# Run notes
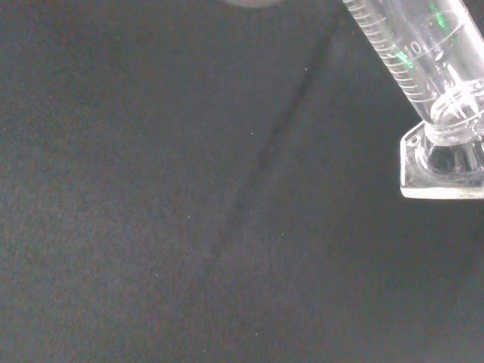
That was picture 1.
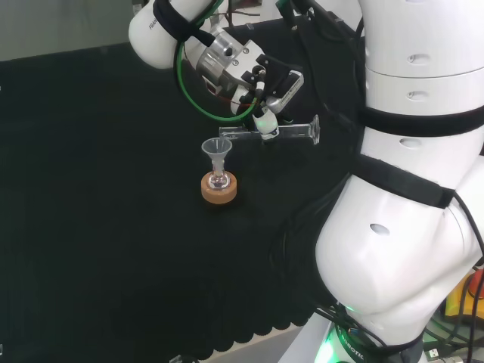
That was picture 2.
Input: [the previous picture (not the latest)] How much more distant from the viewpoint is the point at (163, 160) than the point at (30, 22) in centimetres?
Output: Around 4.0 cm
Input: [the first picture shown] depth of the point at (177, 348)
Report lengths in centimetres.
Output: Around 31.6 cm
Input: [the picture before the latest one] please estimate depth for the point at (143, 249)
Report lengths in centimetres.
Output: Around 29.4 cm
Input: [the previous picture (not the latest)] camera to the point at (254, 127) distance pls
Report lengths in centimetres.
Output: Around 30.6 cm
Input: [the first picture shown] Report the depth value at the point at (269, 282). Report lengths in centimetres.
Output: Around 33.3 cm
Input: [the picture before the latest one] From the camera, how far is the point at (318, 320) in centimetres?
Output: Around 35.6 cm
